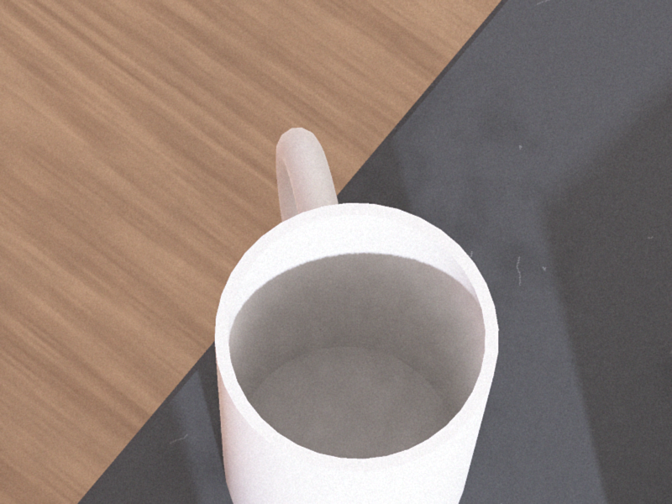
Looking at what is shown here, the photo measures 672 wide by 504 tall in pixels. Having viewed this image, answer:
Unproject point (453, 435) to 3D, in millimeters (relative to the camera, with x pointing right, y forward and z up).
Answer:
(27, 570, -42)

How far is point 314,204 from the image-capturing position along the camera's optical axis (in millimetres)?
603

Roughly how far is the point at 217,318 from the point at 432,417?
112 millimetres

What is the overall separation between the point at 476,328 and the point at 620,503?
99mm

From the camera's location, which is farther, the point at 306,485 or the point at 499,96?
the point at 499,96

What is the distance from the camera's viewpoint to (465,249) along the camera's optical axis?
0.694 meters

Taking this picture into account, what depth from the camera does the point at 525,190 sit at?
70.1 centimetres

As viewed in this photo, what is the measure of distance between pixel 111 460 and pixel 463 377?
68.6cm

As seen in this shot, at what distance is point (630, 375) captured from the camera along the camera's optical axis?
68.2 cm

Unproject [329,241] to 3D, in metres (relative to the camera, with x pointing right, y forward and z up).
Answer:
(-0.002, 0.603, 0.003)

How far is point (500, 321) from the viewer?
0.687 m

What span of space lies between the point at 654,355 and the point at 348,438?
0.088 m

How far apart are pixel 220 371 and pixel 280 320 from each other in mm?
69

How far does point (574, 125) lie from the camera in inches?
27.88

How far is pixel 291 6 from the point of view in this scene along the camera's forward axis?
1394 millimetres

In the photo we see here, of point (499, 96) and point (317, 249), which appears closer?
point (317, 249)

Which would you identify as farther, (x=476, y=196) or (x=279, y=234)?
(x=476, y=196)

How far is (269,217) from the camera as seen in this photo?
1.349 metres

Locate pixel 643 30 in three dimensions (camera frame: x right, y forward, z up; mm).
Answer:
(88, 719, 64)

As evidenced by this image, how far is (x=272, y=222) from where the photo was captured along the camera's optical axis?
4.424 ft
